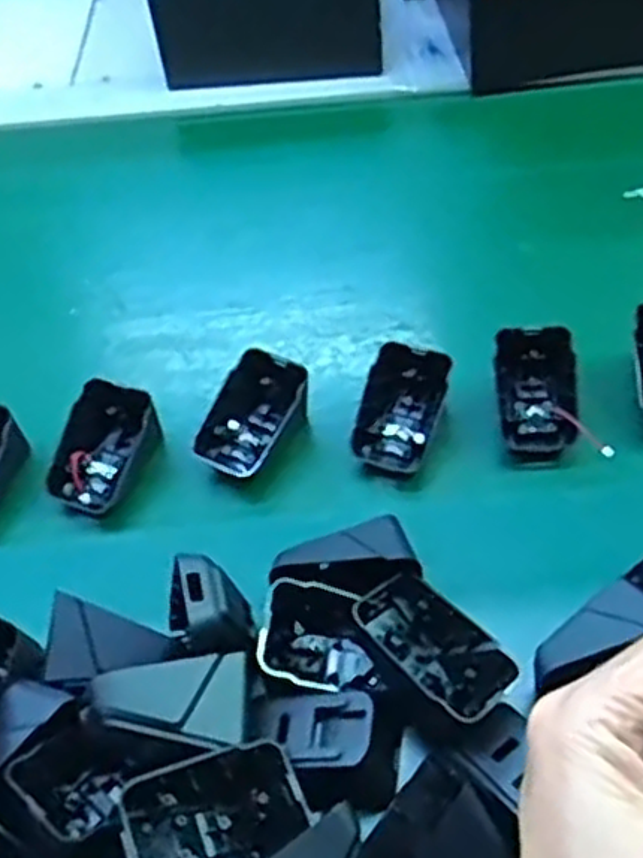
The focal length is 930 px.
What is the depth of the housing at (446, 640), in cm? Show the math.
Edges: (363, 595), (496, 704)
Physical size ≈ 7.5 cm
Size in the image = √((496 − 363)² + (704 − 595)²) = 172 px
Distance = focal length × physical size ÷ size in the image = 930 × 7.5 ÷ 172 = 40.6 cm
